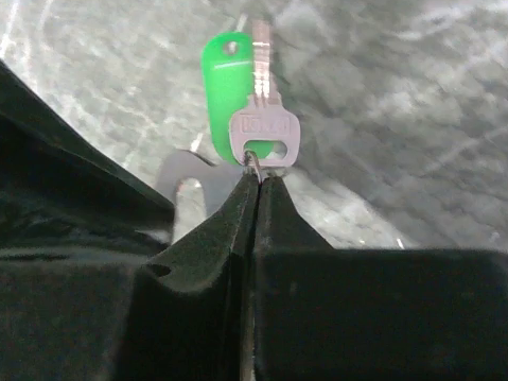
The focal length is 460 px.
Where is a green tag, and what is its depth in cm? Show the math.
Pixel: (225, 67)
Edges: (226, 32), (226, 160)
Apparent span = 160 − 32 = 128 px
Physical span ≈ 4.4 cm
Depth = focal length × physical span ÷ apparent span = 460 × 4.4 ÷ 128 = 15.8 cm
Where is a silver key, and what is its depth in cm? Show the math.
Pixel: (262, 122)
Edges: (265, 22), (265, 167)
Apparent span = 167 − 22 = 145 px
Physical span ≈ 5.1 cm
Depth = focal length × physical span ÷ apparent span = 460 × 5.1 ÷ 145 = 16.2 cm
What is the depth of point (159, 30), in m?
0.205
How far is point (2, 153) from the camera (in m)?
0.112
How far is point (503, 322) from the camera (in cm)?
3.1
